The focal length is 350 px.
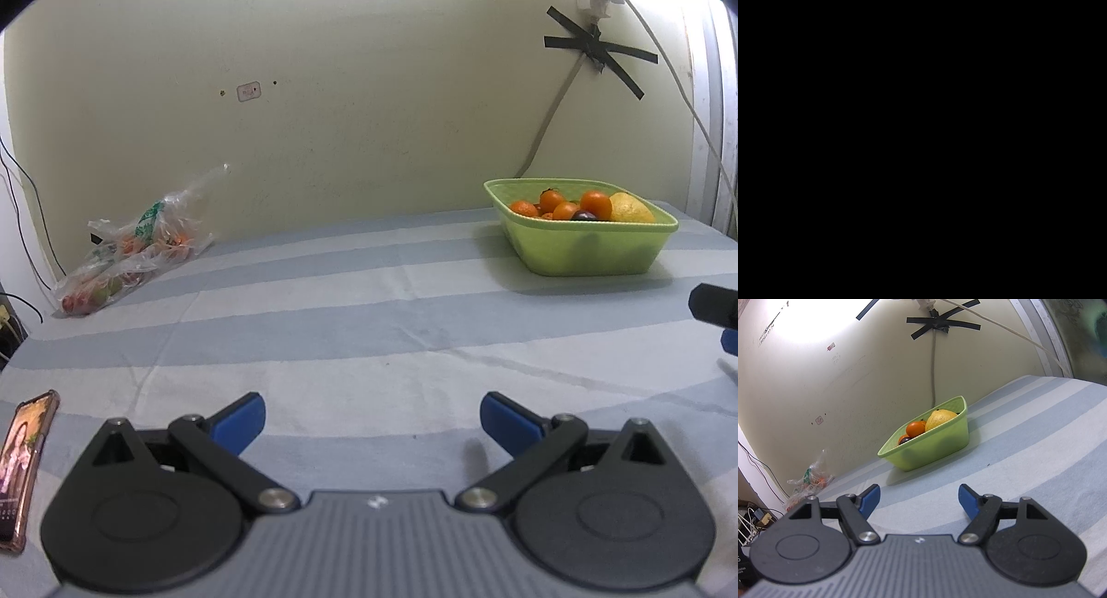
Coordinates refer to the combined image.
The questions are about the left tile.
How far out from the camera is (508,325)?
22.5 cm

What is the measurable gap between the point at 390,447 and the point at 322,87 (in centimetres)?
44.0

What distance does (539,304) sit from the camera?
0.240 meters

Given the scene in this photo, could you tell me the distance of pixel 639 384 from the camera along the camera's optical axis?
0.158 meters

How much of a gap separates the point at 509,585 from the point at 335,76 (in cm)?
49.8

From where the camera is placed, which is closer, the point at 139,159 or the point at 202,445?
the point at 202,445

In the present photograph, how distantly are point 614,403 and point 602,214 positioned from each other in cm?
16.7

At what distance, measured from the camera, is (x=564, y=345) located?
20.0 cm

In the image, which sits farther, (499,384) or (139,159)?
(139,159)

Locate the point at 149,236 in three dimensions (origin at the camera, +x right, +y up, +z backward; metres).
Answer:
(-0.341, 0.120, -0.423)

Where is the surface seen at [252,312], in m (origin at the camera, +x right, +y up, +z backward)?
(-0.110, 0.004, -0.290)

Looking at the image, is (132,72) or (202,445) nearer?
(202,445)

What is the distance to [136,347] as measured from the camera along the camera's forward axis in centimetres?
26.9

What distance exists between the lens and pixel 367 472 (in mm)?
151

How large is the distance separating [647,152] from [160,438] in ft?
2.258

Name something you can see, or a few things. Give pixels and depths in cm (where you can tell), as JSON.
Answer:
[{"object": "clear plastic bag", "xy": [133, 249]}, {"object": "phone", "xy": [23, 465]}, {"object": "big yellow fruit", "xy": [629, 209], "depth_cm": 23.1}, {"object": "dark plum", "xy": [585, 215], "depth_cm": 23.2}, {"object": "light green basket", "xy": [586, 251], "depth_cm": 24.0}]

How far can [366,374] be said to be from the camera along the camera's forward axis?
20.7cm

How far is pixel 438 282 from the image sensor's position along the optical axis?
28.8cm
